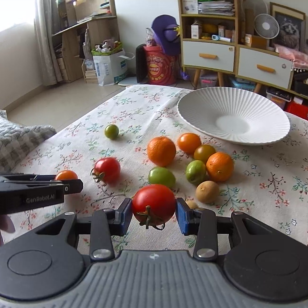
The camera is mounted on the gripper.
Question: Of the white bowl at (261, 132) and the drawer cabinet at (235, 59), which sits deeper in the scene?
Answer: the drawer cabinet

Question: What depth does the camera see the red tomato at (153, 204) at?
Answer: about 4.8 in

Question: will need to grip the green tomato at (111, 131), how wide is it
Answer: about 1.1 in

